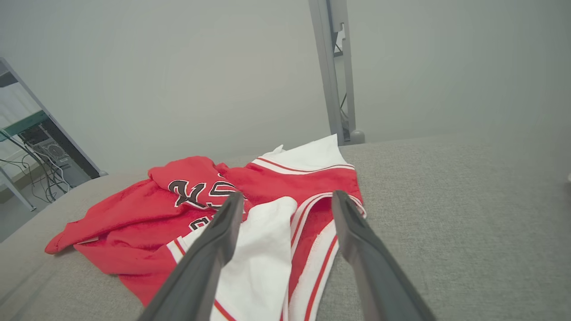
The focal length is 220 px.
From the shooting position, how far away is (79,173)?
1161 millimetres

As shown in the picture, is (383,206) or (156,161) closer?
(383,206)

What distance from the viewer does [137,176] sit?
0.46 metres

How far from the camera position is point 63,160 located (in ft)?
3.61

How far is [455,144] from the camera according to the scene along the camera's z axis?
0.952 feet

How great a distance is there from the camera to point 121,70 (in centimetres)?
62.5

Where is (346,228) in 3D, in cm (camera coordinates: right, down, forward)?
(2.3, 2.6, 8.2)

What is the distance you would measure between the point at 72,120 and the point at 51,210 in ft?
1.65

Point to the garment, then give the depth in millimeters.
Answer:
(187, 210), 283 millimeters

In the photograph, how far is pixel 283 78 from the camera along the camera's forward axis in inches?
22.19

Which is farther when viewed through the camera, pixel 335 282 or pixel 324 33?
pixel 324 33

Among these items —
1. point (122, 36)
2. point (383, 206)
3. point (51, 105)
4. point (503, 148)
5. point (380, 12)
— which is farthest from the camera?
point (51, 105)

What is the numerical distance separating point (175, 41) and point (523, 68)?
0.80 metres

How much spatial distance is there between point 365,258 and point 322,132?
0.58 metres

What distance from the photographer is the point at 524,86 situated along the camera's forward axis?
0.46 m

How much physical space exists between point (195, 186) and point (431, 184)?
11.02 inches

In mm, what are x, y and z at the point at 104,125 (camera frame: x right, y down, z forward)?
(-635, -122, 764)

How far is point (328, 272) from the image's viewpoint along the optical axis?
0.17m
